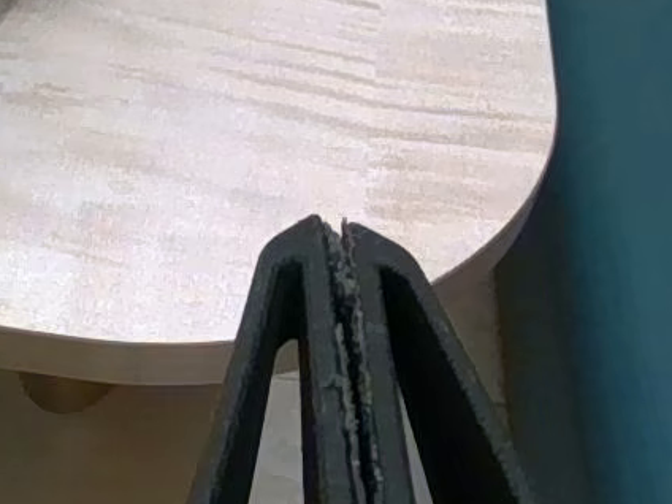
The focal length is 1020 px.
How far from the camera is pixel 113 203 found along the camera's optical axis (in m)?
0.312

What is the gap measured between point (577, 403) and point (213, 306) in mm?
450

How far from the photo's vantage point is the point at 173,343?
0.285 m

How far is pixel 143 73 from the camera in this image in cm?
35.9

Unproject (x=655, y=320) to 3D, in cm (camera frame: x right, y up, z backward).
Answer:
(20.7, -4.6, -69.1)

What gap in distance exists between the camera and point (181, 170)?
0.327 metres

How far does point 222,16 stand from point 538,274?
494 millimetres

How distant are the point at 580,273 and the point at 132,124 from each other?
46.5 centimetres

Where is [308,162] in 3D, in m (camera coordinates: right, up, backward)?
(-0.010, 0.029, -0.337)

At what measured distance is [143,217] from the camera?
0.309 m

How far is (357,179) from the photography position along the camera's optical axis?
0.334 metres

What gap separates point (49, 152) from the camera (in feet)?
1.064

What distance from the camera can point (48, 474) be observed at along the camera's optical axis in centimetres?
107.2

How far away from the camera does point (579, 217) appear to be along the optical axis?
0.763 m

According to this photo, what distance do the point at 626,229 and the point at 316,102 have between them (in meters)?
0.445

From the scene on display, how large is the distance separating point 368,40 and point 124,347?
161mm

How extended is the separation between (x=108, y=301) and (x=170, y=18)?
13.8cm

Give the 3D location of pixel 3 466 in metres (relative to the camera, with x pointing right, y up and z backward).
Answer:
(-0.363, -0.233, -1.070)
